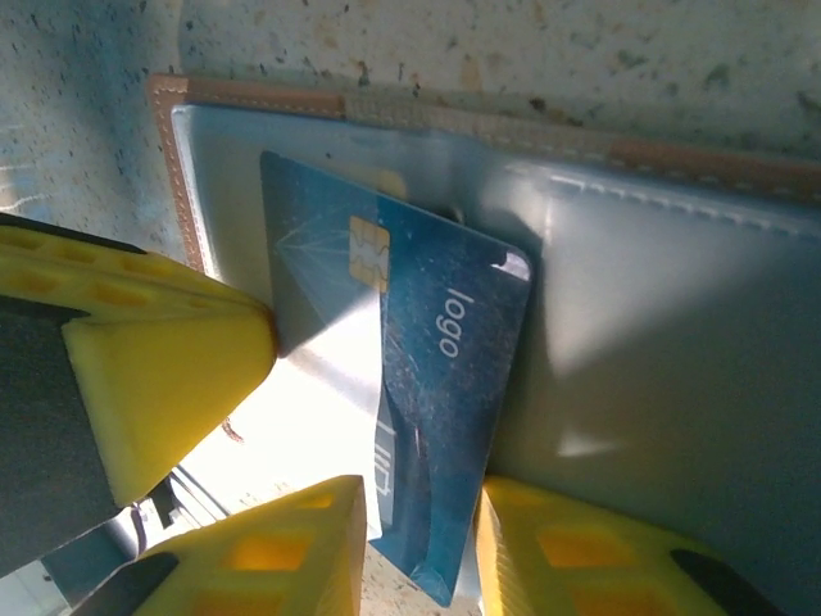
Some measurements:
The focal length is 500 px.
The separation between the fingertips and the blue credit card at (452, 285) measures 0.04 m.
